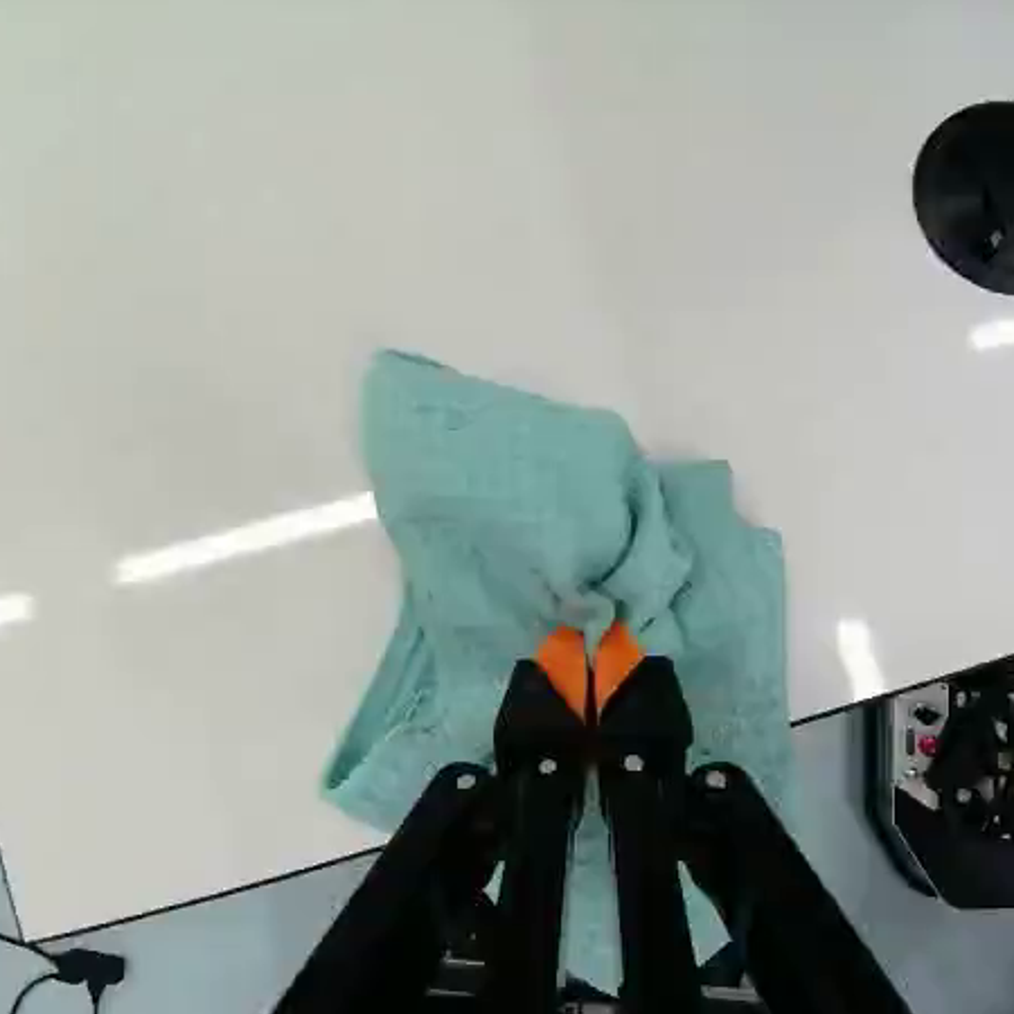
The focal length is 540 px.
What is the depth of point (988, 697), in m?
0.821
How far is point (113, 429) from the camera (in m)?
0.227
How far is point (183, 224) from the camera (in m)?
0.231
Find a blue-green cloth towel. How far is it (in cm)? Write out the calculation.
Position in the image: (528, 517)
Endpoints: (405, 590), (784, 583)
Apparent size = √((784 - 405)² + (590 - 583)²) = 379 px
Physical size ≈ 14.7 cm
Depth = focal length · physical size / apparent size = 540 · 14.7 / 379 = 20.9 cm
